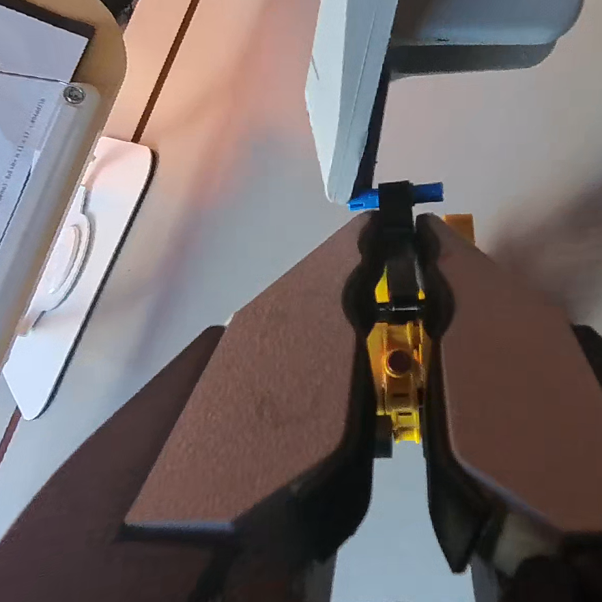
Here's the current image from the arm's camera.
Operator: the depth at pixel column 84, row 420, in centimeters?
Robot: 39.9 cm.
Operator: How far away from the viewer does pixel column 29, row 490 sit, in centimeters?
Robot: 43.2 cm.
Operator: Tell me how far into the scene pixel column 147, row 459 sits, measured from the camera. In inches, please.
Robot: 3.1 in.
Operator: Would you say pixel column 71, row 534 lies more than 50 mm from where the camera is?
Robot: Yes.
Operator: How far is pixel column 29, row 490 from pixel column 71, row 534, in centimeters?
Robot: 40.4 cm.
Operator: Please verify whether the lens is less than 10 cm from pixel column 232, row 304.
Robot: No.
